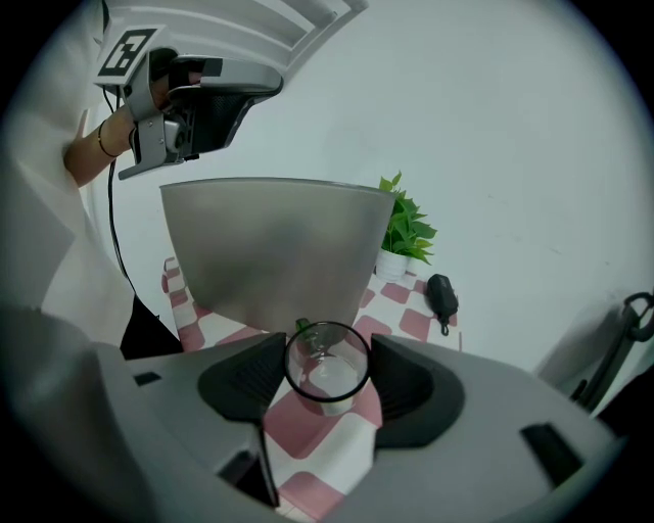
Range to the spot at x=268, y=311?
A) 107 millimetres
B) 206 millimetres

B) 206 millimetres

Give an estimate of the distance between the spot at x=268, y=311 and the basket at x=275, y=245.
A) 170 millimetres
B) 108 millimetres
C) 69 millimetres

B) 108 millimetres

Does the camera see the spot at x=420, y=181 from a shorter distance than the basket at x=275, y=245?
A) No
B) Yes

A) No

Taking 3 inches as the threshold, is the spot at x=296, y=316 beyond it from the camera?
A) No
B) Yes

B) Yes

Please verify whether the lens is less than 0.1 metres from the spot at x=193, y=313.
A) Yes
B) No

B) No

